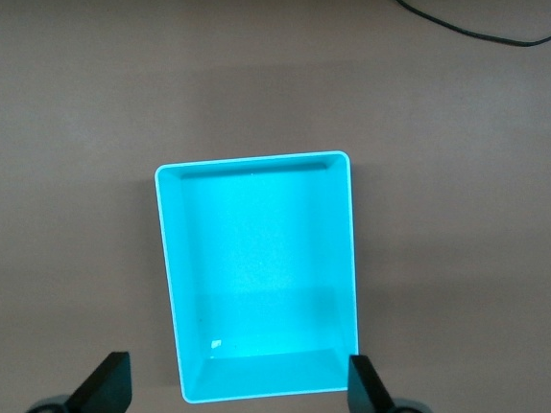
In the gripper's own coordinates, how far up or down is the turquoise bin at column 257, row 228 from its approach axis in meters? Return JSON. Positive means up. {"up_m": 0.012}
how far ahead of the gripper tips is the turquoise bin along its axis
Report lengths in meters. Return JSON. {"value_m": 0.406}
